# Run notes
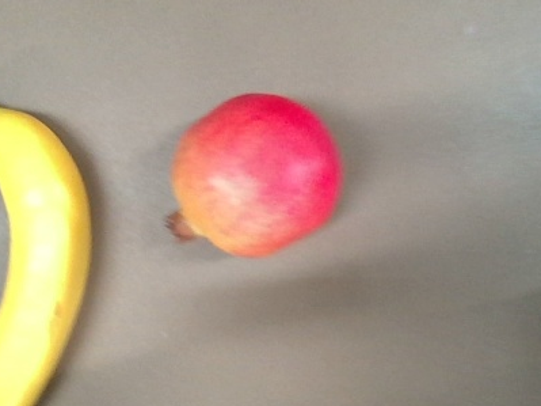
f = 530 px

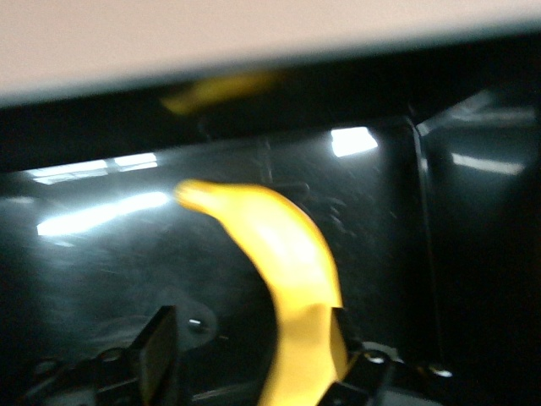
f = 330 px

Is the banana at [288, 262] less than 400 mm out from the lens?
yes
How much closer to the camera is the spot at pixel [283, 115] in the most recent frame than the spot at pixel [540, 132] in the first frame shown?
119 mm
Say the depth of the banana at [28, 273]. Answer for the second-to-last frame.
252 mm
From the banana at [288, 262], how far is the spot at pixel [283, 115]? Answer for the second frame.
76 mm
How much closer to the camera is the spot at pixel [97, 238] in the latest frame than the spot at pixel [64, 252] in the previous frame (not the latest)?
57 mm
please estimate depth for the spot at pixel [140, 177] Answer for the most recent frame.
195 mm
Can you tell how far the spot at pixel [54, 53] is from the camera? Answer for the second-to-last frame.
285 mm
